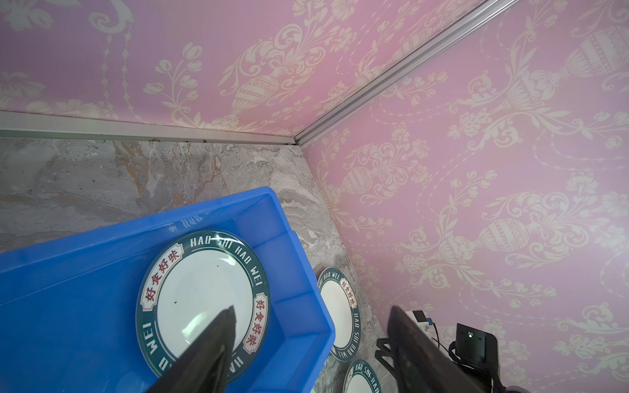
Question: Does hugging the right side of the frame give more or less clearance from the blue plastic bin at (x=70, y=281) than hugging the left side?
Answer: More.

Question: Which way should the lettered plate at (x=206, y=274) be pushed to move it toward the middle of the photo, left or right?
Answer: Right.

